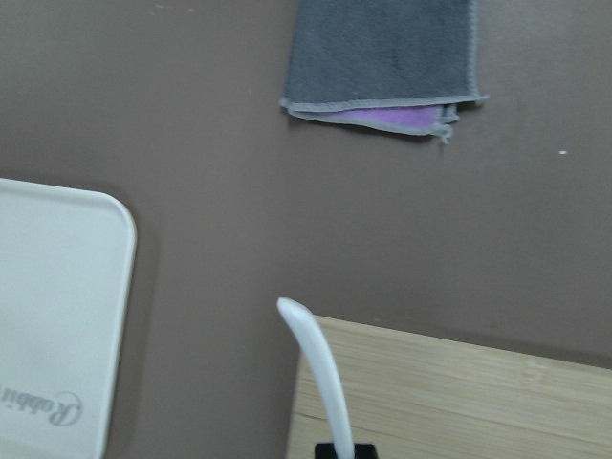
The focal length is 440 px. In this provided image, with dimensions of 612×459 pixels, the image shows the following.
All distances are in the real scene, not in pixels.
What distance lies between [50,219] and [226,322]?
0.172 metres

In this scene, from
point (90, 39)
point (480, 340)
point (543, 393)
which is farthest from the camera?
point (90, 39)

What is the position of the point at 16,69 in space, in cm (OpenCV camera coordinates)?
(-25.1, -13.7, 38.0)

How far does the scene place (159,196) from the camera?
34.4cm

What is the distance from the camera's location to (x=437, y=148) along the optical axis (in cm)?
30.5

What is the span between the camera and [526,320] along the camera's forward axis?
28.5 cm

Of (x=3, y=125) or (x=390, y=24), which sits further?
(x=3, y=125)

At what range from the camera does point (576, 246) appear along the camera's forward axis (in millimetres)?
283

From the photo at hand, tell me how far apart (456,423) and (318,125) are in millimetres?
219

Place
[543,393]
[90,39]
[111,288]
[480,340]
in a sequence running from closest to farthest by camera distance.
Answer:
[543,393] → [480,340] → [111,288] → [90,39]

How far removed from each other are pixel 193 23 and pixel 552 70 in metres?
0.266

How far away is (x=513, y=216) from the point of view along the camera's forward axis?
292mm

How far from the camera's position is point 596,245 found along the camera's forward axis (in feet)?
0.922

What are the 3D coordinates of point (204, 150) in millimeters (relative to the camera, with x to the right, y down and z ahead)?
(-79, -60, 340)

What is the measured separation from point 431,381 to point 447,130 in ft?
0.542

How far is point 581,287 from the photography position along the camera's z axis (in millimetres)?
281

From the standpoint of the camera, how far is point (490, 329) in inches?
11.39

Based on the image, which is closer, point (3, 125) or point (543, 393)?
point (543, 393)

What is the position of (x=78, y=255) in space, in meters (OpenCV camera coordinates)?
(-0.182, 0.022, 0.352)

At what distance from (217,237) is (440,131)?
17.7 centimetres

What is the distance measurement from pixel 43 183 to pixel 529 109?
0.377 meters

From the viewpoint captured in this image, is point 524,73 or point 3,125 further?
point 3,125

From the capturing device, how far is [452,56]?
296 mm
